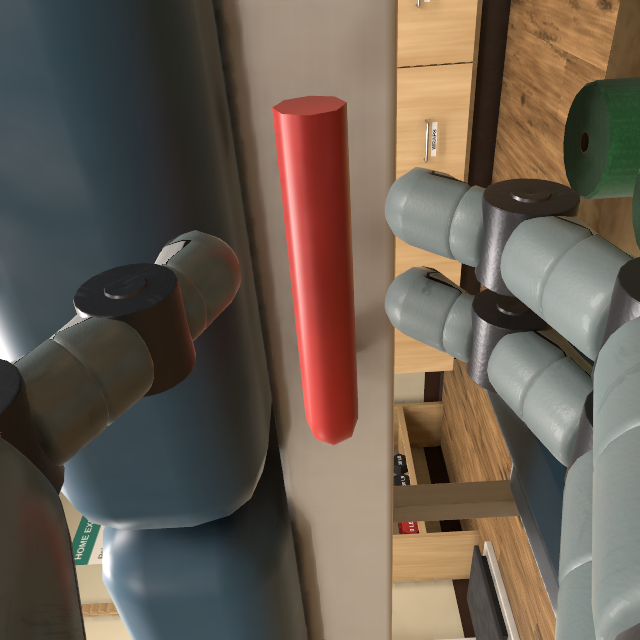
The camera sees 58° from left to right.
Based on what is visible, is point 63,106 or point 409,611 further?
point 409,611

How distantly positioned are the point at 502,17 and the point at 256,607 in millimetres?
1905

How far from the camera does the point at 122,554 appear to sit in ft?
0.832

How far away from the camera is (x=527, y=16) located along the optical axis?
1600 mm

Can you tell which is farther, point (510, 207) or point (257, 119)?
point (257, 119)

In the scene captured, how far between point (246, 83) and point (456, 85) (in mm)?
1800

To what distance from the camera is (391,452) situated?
0.829 ft

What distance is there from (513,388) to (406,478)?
2.900m

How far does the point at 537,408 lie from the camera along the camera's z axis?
0.323 feet

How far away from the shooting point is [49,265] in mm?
157

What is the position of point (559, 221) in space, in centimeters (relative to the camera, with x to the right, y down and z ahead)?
(3.8, -1.6, 9.2)

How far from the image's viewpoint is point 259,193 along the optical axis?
184 millimetres

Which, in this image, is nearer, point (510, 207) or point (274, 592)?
point (510, 207)

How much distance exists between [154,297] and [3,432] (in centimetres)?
3.3

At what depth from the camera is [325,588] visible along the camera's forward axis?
0.309 meters

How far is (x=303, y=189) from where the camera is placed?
128 mm

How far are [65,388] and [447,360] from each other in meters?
2.379

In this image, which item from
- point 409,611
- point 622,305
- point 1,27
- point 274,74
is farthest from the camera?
point 409,611

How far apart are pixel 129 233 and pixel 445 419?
3215 mm

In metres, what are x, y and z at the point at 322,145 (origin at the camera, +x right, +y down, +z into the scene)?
(0.001, -0.037, 0.123)

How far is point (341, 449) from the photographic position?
250 millimetres

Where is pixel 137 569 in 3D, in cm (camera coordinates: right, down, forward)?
(-7.9, 10.7, 25.1)

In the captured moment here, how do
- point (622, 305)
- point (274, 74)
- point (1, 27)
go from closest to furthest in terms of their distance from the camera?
point (622, 305), point (1, 27), point (274, 74)
